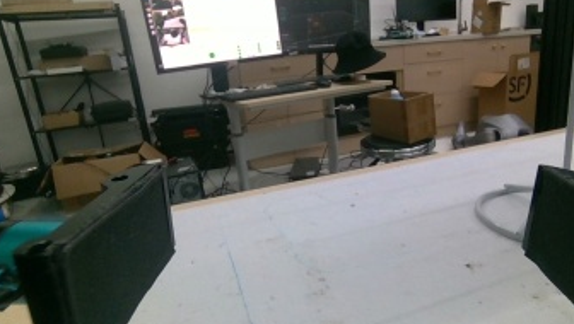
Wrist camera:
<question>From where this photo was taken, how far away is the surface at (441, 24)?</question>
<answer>~10.7 feet</answer>
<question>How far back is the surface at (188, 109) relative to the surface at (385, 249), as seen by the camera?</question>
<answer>~7.3 feet</answer>
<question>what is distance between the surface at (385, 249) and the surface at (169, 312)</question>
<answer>~0.6 feet</answer>
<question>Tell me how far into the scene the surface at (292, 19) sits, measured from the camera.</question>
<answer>~6.2 feet</answer>
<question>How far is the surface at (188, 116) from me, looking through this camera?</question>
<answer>~8.4 feet</answer>
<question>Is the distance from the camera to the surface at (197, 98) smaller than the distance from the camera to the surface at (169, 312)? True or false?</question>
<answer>false</answer>
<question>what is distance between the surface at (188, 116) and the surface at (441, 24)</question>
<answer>~7.8 feet</answer>
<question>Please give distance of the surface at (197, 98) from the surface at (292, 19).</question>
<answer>~4.6 feet</answer>
